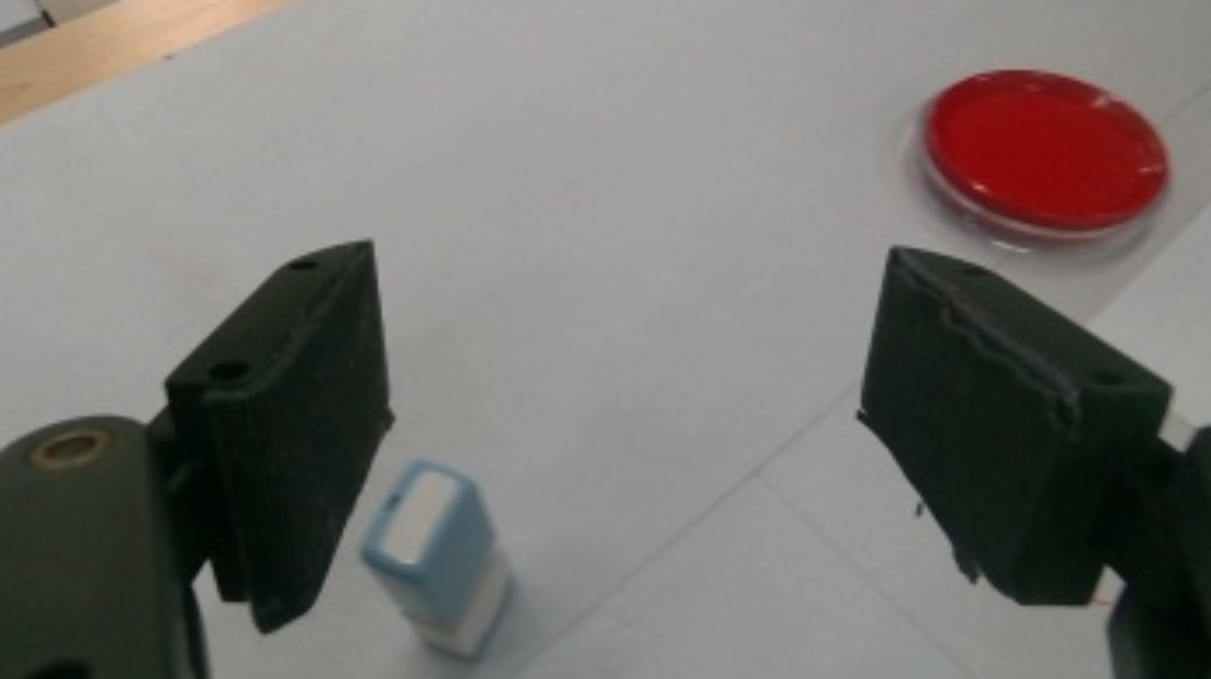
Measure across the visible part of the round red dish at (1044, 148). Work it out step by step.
True span ≈ 7.7 cm
Opposite edges: (925, 155), (1167, 155)
Apparent span = 1167 − 925 = 242 px
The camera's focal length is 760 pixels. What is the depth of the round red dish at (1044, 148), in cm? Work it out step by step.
Depth = focal length × true span / apparent span = 760 × 7.7 / 242 = 24.2 cm
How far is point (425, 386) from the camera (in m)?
0.223
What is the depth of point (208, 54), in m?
0.319
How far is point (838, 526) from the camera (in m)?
0.196
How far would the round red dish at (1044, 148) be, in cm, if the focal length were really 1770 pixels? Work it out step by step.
Depth = focal length × true span / apparent span = 1770 × 7.7 / 242 = 56.3 cm
